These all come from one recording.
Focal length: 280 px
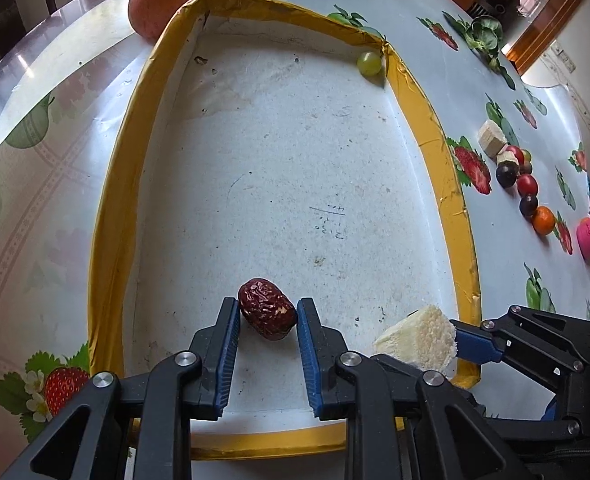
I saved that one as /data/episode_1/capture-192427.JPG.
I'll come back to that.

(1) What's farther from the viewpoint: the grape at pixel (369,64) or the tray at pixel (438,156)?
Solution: The grape, by depth.
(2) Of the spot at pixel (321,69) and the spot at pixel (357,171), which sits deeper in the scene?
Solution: The spot at pixel (321,69) sits farther back.
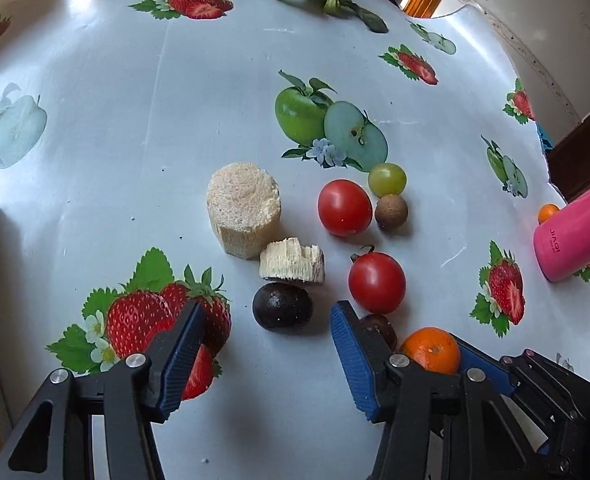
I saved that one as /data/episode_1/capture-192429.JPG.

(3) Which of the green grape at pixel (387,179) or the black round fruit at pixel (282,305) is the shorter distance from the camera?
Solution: Closer: the black round fruit
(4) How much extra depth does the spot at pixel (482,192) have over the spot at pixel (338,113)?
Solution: 1.3 in farther.
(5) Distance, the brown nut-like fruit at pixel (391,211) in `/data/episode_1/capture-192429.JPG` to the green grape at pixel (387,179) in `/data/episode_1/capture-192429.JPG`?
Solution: roughly 0.9 in
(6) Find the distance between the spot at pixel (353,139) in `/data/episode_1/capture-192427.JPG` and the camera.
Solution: About 7.5 in.
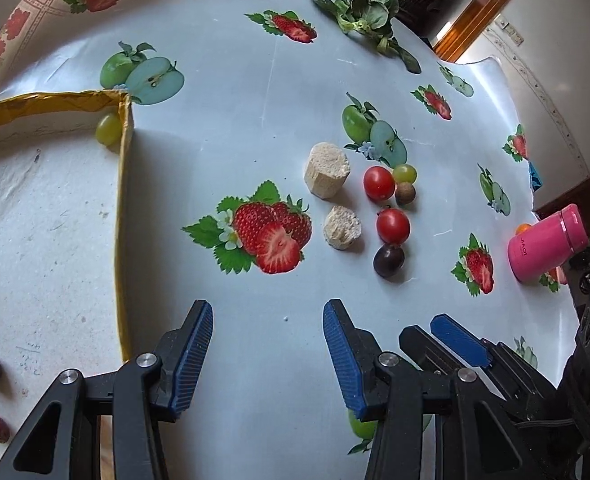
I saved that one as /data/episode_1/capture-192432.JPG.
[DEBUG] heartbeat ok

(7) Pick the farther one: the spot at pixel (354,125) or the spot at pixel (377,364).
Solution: Looks like the spot at pixel (354,125).
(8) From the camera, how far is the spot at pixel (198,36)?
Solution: About 8.7 in.
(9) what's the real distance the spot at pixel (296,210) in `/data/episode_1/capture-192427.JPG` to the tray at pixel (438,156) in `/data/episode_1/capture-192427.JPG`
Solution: I get 4.4 in.
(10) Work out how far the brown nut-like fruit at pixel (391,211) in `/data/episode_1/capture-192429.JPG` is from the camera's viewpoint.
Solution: 6.2 in or so.
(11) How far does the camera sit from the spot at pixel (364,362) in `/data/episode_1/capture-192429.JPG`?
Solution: Depth: 3.2 in.
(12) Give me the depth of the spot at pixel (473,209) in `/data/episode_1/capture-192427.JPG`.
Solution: 8.4 in from the camera.
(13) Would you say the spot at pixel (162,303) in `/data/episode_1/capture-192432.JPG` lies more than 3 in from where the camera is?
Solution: Yes.
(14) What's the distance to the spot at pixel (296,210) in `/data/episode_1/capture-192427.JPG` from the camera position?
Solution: Somewhere near 6.1 in.
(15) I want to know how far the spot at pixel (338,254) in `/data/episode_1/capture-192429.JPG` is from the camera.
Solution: 6.1 in or so.
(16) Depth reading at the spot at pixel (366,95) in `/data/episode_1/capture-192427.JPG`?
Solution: 8.5 in.
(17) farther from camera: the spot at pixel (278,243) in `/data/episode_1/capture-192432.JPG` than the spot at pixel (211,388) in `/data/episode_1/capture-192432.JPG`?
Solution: Yes.
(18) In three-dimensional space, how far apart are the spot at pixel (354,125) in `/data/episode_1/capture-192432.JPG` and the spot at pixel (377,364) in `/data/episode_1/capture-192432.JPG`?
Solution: Best guess: 10.0 in.
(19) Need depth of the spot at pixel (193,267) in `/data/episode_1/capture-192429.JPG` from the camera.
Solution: Estimated at 5.0 in.
